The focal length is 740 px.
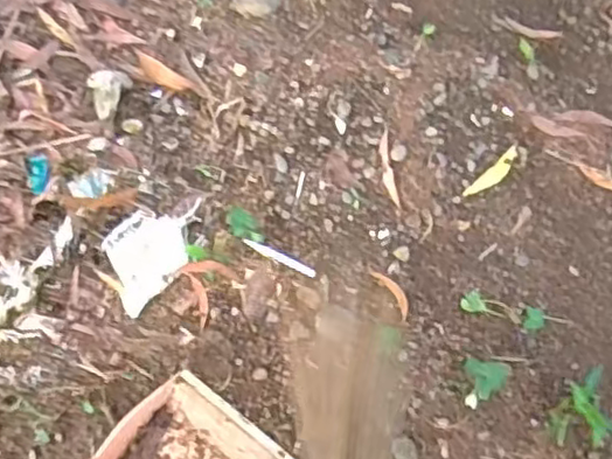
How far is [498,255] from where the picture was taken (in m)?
1.188

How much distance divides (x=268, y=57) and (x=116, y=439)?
673 millimetres

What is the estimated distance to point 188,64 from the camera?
129.6cm

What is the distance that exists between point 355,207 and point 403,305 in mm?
181

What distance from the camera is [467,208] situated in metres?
1.206

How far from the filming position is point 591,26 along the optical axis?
1.320 meters

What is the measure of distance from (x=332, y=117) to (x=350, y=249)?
23.5 centimetres

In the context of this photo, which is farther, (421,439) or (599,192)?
(599,192)

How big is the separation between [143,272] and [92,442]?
265mm

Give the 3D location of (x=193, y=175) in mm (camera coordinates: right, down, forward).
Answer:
(-185, -88, 1236)

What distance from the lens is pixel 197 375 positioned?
114.2 cm

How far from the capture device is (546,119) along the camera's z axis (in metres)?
1.257

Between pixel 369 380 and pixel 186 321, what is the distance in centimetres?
29.9

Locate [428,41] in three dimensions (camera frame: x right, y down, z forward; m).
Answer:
(0.212, -0.326, 1.299)

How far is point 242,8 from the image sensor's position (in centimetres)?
131.8

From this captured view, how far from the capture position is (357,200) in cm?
122.3

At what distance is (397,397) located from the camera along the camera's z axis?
111.1 cm

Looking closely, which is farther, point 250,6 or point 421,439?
point 250,6

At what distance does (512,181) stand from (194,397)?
61.7cm

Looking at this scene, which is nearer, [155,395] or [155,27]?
[155,395]

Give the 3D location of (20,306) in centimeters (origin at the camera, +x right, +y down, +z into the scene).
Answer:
(-42.9, 11.6, 112.6)
